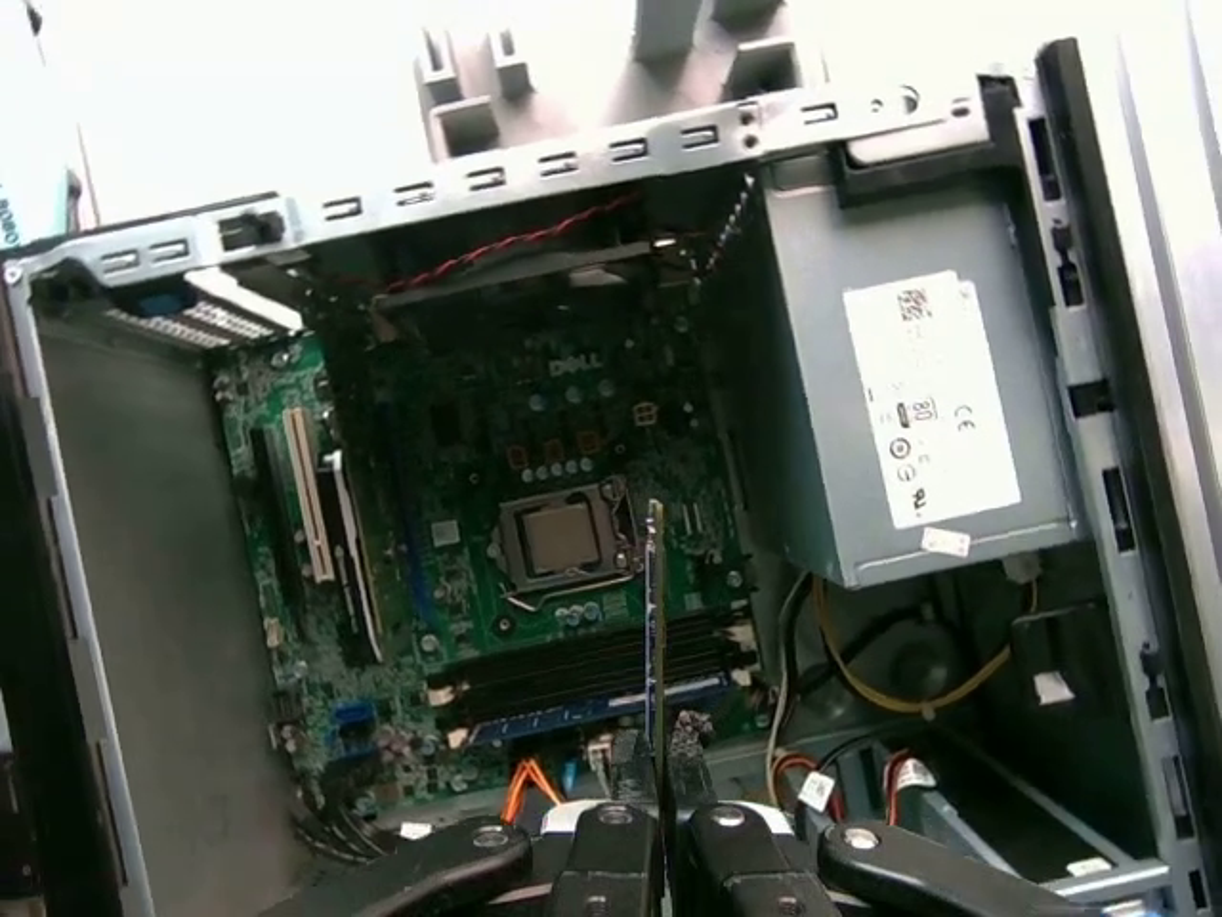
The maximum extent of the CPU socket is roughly 6.6 cm.
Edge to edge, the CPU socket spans 4.7 cm.
